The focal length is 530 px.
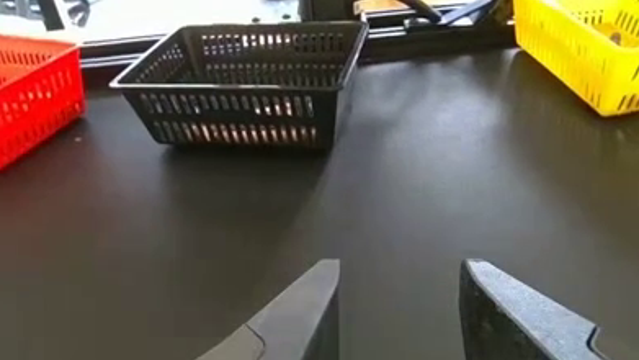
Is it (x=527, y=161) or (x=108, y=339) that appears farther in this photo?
(x=527, y=161)

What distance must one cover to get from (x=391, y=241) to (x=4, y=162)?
278 mm

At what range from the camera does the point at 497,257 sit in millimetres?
261

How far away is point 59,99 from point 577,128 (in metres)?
0.373

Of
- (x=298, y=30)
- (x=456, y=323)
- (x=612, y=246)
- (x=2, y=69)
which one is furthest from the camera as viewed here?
(x=2, y=69)

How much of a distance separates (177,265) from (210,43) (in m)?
0.217

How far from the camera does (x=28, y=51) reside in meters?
0.438

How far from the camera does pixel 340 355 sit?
0.733ft

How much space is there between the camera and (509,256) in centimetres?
26.1

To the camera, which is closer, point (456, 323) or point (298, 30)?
point (456, 323)

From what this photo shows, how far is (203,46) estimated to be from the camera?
0.433m

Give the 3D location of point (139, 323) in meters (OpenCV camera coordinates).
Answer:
(-0.085, 0.067, 0.250)

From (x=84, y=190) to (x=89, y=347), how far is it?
13.4 cm

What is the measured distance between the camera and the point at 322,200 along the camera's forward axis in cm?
31.2

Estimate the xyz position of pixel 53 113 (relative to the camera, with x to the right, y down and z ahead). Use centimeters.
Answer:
(-19.9, -4.9, 40.0)

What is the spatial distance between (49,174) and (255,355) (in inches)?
13.74

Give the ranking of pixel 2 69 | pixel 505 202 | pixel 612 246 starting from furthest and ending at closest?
1. pixel 2 69
2. pixel 505 202
3. pixel 612 246

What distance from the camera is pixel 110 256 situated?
0.952 feet

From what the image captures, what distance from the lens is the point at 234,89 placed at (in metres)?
0.328

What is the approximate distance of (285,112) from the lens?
1.088 ft

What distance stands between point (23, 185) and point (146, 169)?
3.24 inches

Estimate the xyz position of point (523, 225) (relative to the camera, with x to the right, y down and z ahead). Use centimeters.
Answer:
(10.9, 2.4, 27.8)

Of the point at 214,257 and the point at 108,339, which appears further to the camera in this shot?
the point at 214,257
